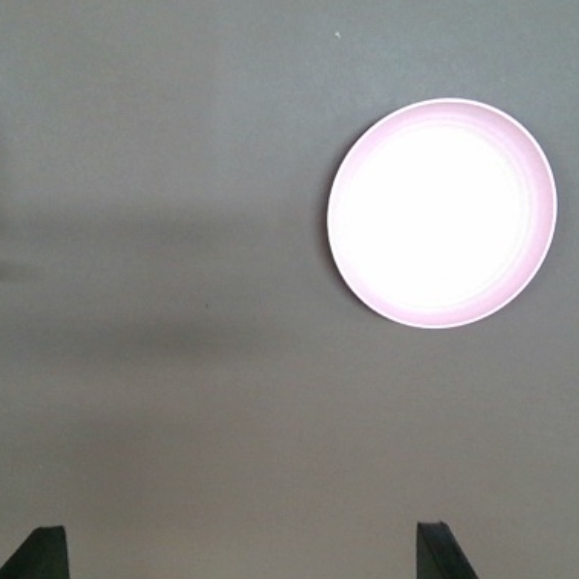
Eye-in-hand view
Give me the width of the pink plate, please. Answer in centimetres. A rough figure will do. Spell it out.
Twenty centimetres.
